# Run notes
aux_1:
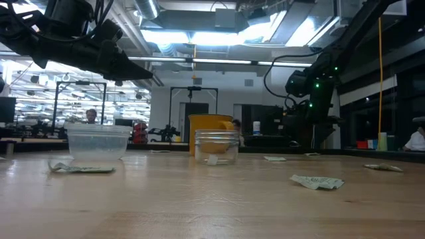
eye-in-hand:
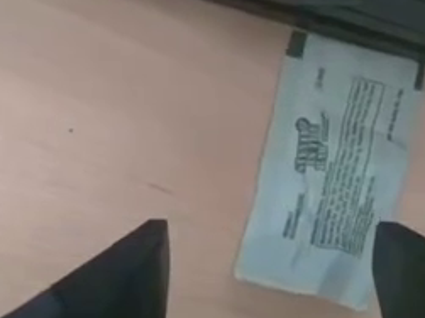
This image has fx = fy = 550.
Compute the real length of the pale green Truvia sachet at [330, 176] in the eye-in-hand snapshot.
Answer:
6.0 cm
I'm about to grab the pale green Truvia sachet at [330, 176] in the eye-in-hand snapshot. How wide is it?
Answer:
3.4 cm
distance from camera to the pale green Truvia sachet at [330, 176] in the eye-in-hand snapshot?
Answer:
13.0 cm
